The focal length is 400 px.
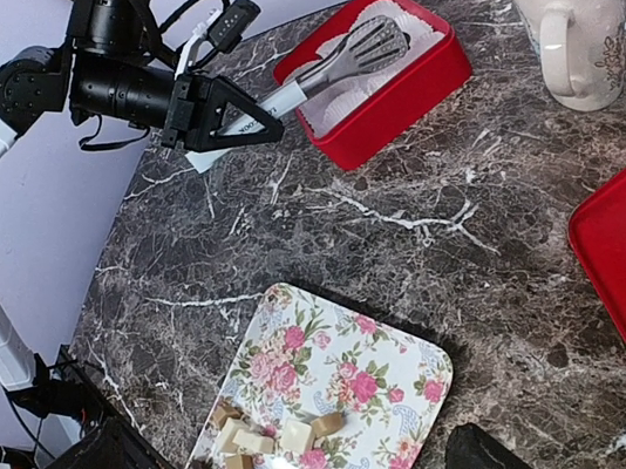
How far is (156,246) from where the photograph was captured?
0.615m

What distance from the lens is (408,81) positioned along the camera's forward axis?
355 millimetres

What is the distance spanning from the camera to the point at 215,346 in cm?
44.1

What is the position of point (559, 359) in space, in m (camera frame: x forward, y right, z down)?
(0.234, 0.172, 0.084)

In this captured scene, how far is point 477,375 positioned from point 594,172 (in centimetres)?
18.2

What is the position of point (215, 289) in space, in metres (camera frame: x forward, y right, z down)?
(0.482, -0.120, 0.067)

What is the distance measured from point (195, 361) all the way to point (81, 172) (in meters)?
0.548

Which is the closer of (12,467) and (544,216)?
(544,216)

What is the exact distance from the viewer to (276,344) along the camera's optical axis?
1.272 feet

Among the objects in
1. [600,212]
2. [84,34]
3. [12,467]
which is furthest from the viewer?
[12,467]

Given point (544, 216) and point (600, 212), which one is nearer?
point (600, 212)

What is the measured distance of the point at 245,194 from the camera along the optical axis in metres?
0.520

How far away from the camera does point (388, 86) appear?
35.4cm

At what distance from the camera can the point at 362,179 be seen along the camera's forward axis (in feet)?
1.335

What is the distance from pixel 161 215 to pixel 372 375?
0.475 meters

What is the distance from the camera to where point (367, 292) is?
35.2cm

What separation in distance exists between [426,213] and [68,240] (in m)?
0.731

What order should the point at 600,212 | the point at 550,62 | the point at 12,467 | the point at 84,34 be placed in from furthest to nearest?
the point at 12,467 → the point at 84,34 → the point at 600,212 → the point at 550,62

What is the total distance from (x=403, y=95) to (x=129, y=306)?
0.518 meters

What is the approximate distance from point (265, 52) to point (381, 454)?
63.5cm

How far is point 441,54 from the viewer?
13.38 inches

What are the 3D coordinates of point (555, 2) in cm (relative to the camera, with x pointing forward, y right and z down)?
(19.4, 15.4, -14.5)

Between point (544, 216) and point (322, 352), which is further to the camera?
point (322, 352)
